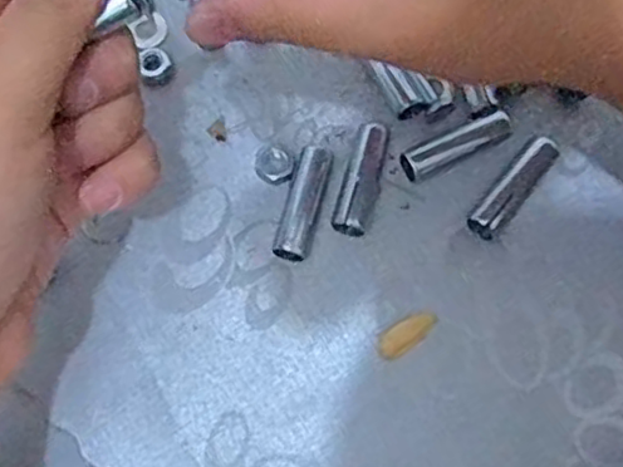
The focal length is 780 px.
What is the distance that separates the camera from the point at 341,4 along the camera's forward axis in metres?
0.19

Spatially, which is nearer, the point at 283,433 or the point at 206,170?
the point at 283,433

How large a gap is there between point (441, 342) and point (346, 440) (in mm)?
43

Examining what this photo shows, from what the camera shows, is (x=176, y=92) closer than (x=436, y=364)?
No

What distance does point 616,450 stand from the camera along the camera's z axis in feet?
0.81

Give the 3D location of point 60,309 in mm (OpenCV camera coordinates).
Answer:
(-82, 25, 252)

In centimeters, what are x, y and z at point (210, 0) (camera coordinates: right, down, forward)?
(-2.6, -6.0, 19.3)

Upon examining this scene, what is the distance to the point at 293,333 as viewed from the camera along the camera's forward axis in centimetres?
25.6

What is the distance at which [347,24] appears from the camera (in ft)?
0.62

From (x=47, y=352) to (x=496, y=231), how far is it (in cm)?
15.4

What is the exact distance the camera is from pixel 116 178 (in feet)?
0.66

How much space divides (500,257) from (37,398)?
0.516 ft

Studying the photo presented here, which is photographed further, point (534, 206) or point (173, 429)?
point (534, 206)

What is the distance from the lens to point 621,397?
0.821 ft

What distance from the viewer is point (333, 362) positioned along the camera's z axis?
0.831 feet

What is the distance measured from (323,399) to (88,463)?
7.5 cm

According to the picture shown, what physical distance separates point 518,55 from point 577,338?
0.11m

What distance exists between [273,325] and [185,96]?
0.300 ft

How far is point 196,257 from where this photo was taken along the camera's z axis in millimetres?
263

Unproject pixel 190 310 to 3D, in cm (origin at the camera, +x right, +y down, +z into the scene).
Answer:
(-4.0, 2.5, 25.7)

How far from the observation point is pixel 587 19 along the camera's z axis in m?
0.19
